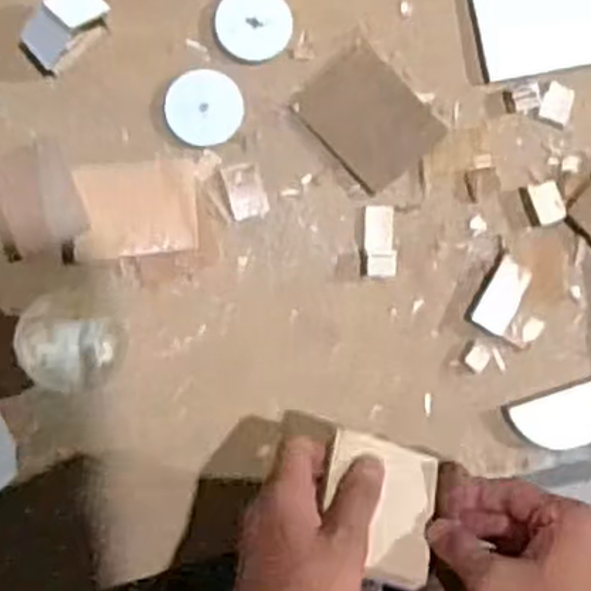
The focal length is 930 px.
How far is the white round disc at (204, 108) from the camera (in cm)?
67.1
